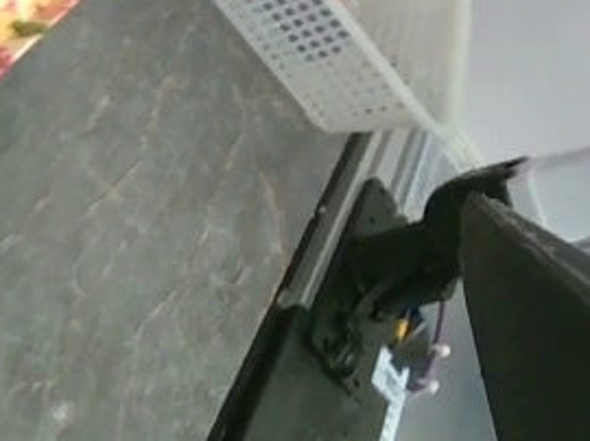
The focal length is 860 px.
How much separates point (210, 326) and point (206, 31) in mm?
221

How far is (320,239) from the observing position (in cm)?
66.1

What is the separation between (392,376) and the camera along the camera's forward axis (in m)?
0.69

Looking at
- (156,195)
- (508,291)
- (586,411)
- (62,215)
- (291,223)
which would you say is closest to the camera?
(586,411)

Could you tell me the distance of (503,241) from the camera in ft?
0.43

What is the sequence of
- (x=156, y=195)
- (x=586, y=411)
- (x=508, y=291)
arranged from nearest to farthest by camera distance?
(x=586, y=411)
(x=508, y=291)
(x=156, y=195)

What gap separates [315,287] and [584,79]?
0.41 meters

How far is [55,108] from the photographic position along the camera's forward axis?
482mm

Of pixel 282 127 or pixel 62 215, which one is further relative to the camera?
pixel 282 127

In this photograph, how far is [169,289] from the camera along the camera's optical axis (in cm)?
51.8

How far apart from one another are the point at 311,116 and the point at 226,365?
0.23 metres

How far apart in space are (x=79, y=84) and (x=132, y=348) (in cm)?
15.8

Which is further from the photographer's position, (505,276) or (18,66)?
(18,66)

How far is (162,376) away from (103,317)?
0.05 metres

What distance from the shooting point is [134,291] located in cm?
49.4

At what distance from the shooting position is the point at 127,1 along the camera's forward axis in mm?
561

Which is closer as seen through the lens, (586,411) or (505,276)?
(586,411)

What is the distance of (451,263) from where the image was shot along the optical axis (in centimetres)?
61.9

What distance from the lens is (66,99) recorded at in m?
0.49

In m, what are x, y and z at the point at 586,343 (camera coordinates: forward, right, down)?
(0.103, 0.033, 0.014)

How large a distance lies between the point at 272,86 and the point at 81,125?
21.4 centimetres

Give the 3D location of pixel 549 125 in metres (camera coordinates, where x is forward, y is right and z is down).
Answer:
(0.915, 0.264, -0.101)

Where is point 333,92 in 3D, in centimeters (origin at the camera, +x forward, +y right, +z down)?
(64.2, 2.8, -9.6)
